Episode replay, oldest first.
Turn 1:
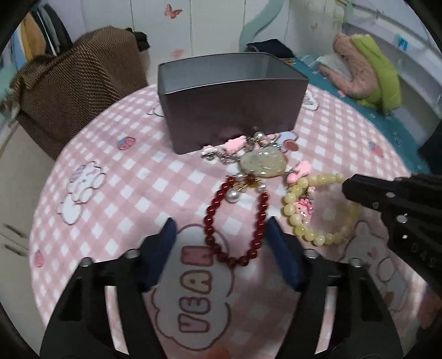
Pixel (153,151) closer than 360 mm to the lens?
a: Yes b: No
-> a
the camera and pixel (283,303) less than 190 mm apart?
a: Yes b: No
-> a
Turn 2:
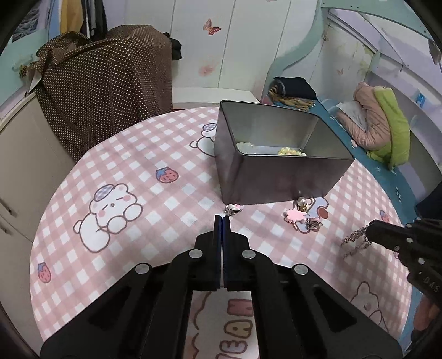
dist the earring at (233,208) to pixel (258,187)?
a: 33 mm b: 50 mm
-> a
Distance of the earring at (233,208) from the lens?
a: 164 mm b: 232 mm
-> a
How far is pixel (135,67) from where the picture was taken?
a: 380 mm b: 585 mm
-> a
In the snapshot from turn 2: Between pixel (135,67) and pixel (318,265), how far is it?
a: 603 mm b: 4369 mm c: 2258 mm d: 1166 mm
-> a
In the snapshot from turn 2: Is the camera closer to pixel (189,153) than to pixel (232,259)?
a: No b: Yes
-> a
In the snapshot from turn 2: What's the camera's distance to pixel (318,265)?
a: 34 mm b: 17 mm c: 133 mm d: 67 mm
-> c
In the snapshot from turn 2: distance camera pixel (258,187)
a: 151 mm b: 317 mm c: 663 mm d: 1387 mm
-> a
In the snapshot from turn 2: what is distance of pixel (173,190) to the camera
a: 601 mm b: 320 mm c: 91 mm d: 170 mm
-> d
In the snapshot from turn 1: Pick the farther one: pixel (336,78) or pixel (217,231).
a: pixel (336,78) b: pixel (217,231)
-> a
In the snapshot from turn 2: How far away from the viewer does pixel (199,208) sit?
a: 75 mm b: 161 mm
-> b
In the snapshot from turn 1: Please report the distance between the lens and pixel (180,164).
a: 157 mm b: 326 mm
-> a
